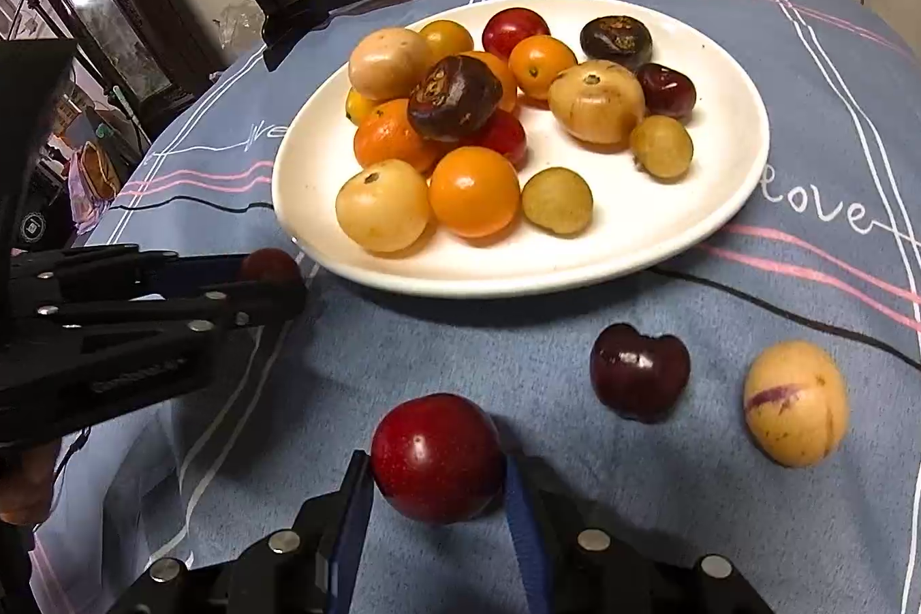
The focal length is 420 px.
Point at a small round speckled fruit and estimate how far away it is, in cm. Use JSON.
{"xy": [383, 210], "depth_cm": 14.9}
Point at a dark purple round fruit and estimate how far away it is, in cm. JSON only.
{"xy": [667, 90], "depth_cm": 14.2}
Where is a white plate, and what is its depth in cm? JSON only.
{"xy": [644, 219], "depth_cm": 14.4}
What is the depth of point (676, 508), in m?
0.110
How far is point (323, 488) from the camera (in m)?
0.151
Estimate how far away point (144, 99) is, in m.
1.162
